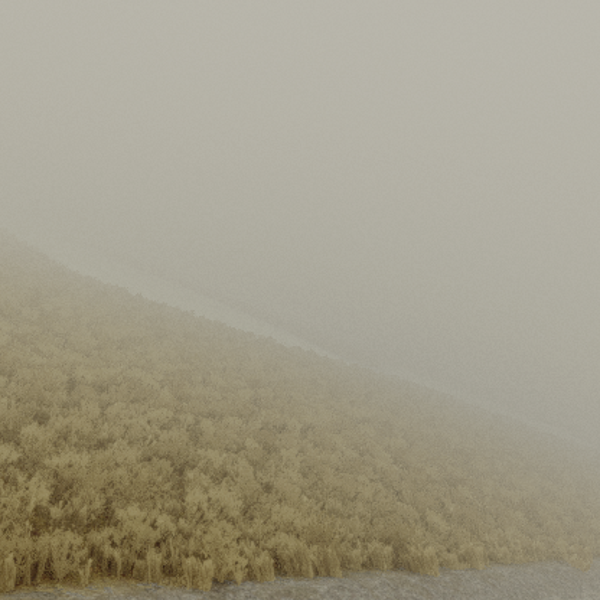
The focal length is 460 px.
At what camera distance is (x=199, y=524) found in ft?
23.2

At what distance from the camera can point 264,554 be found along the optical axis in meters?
6.90

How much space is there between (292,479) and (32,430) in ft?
18.3

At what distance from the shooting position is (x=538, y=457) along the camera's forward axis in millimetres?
28106

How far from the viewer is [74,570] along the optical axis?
5.09 metres

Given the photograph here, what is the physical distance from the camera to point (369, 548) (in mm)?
8505

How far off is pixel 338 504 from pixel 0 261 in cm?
2136

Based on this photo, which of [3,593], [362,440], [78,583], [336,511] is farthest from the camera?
[362,440]

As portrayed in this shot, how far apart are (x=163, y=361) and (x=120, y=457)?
8019mm

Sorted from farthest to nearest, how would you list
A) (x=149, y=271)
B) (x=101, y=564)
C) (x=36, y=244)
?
(x=149, y=271) → (x=36, y=244) → (x=101, y=564)

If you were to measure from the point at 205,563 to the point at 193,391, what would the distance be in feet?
27.6

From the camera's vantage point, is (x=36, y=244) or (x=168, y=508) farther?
(x=36, y=244)

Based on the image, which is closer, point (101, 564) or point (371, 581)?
point (101, 564)

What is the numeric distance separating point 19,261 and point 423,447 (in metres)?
23.1

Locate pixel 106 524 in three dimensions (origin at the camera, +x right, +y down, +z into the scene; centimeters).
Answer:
(-284, 327, 644)

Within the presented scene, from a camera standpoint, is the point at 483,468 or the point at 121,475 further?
the point at 483,468

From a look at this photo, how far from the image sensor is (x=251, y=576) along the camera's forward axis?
6383 mm

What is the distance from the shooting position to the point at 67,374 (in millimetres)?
10938
